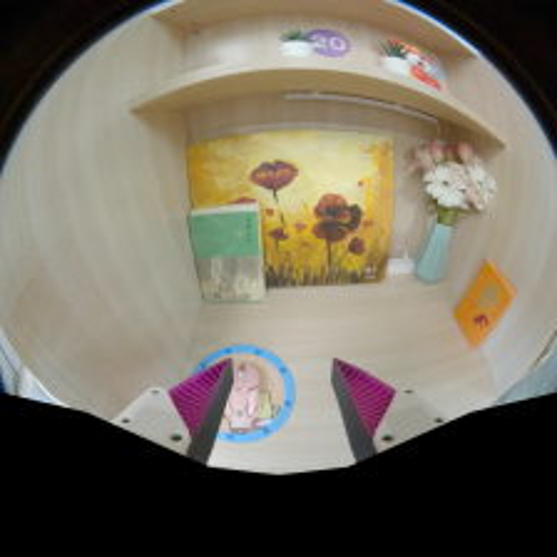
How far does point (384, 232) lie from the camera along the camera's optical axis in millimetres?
500

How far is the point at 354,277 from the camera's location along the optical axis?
1.855 ft

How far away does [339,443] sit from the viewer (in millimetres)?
277

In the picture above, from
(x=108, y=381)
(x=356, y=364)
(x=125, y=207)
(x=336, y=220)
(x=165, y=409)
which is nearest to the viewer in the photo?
(x=165, y=409)

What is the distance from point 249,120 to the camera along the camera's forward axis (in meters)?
0.41

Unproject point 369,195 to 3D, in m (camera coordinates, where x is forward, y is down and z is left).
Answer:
(0.459, -0.196, -0.214)

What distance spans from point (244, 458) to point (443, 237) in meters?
0.67

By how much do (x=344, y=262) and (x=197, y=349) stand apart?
42.0 cm

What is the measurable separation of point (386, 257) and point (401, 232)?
0.14 metres

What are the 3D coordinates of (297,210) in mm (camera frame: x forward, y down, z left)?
(491, -158, -42)

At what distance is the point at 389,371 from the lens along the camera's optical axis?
375 mm

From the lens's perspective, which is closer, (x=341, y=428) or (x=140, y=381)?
(x=140, y=381)

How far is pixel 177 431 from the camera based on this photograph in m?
0.07

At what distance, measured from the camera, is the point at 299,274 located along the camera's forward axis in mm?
569

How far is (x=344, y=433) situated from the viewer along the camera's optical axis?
0.957ft

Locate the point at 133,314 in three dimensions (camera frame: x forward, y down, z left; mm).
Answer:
(273, 56, 222)

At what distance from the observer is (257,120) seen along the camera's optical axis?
413 millimetres

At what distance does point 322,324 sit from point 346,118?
50.7cm

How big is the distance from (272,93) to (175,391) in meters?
0.55

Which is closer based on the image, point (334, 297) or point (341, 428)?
point (341, 428)

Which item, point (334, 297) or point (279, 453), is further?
point (334, 297)

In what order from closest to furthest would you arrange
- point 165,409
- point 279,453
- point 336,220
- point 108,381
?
point 165,409
point 108,381
point 279,453
point 336,220

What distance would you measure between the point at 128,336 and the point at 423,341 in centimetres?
58.9
